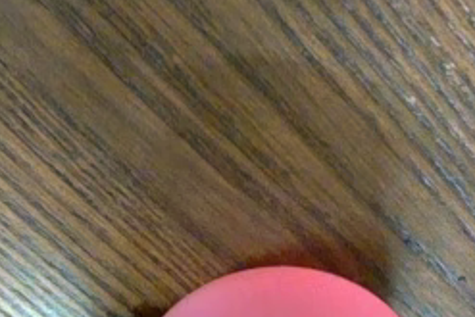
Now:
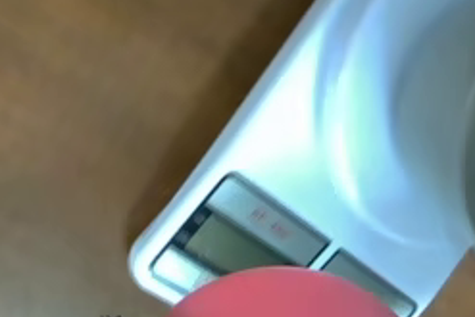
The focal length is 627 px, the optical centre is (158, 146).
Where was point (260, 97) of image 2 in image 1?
out of view
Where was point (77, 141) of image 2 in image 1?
out of view
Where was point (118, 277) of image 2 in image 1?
out of view
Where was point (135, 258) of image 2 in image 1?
out of view
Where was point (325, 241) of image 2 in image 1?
out of view
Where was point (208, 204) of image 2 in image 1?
out of view
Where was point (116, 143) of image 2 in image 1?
out of view
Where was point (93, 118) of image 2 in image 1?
out of view
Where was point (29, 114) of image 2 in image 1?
out of view
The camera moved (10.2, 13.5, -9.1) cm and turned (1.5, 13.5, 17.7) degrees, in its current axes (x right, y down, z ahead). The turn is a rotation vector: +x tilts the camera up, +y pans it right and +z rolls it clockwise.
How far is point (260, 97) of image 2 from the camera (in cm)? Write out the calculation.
Same point in image 1: out of view, so can't triangulate
Depth by eye ≈ 25.2 cm
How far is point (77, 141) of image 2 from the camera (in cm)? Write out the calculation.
Same point in image 1: out of view, so can't triangulate
Depth by eye ≈ 25.0 cm
